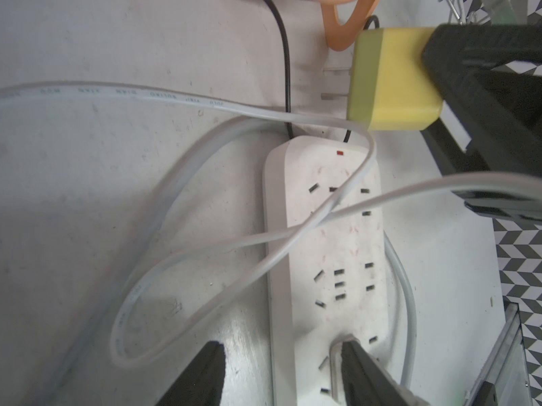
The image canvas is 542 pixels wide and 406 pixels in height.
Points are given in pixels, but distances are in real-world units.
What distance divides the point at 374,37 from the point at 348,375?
0.459ft

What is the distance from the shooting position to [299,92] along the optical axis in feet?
0.547

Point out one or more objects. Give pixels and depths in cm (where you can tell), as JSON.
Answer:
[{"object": "rounder white cord", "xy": [409, 298]}, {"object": "flat white cable", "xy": [138, 93]}, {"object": "yellow plug", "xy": [394, 81], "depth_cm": 11.5}]

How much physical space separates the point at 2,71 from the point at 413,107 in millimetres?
173

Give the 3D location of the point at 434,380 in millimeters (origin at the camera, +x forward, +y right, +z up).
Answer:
(263, 182, -186)

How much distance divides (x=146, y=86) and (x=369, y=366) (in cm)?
14.1

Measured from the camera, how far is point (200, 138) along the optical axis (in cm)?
12.3

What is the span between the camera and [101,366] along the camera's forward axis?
9.1cm

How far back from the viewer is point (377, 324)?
146 mm

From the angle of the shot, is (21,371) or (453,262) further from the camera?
(453,262)

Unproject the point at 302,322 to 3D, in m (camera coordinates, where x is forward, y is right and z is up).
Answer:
(0.121, 0.016, -0.059)

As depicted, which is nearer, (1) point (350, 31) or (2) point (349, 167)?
(2) point (349, 167)

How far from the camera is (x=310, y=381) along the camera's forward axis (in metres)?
0.121

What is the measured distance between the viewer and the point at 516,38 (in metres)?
0.104

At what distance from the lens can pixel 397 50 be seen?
11.4 cm

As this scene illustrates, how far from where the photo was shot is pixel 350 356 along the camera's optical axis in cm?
7.9

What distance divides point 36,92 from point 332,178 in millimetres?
140

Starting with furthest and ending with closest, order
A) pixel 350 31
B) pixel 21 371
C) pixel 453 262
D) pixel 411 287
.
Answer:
pixel 453 262 → pixel 411 287 → pixel 350 31 → pixel 21 371
